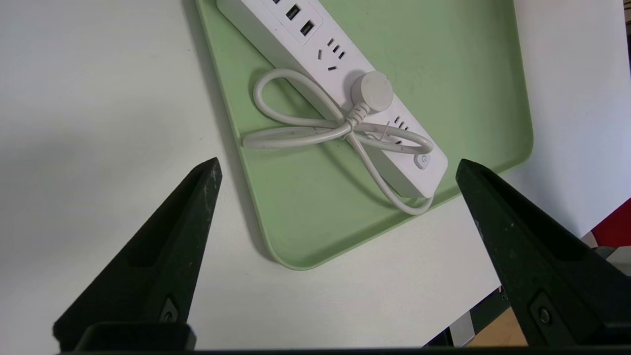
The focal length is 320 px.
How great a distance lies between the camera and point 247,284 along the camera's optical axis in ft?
0.785

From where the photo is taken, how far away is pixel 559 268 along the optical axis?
0.074 meters

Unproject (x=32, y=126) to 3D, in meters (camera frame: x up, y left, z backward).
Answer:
(0.030, 0.160, -0.178)

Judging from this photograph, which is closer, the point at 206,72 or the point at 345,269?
the point at 206,72

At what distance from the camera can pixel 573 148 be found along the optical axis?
0.489 m

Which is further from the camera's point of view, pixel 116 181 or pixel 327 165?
pixel 327 165

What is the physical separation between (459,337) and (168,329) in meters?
0.550

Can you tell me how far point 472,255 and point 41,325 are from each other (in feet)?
1.276

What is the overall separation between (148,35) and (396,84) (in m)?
0.214

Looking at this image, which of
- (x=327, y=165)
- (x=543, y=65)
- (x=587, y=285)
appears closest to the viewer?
(x=587, y=285)

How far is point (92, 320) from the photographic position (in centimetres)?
6.1

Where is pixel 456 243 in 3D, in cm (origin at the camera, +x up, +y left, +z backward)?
(-7.2, -15.8, -35.5)

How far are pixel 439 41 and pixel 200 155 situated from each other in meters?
0.277

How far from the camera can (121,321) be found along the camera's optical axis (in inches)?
2.41

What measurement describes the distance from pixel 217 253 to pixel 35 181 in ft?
0.374

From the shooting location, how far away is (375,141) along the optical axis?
0.249m

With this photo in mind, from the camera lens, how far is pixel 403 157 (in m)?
0.272

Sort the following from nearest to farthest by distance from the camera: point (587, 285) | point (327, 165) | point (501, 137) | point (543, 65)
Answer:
point (587, 285), point (327, 165), point (501, 137), point (543, 65)

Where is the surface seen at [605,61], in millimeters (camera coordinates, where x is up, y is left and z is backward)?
(206, -506, -549)

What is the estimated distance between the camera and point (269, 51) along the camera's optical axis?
0.230 meters

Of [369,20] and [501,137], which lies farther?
[501,137]

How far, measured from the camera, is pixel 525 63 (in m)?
0.425

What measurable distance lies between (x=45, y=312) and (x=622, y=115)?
0.848 meters
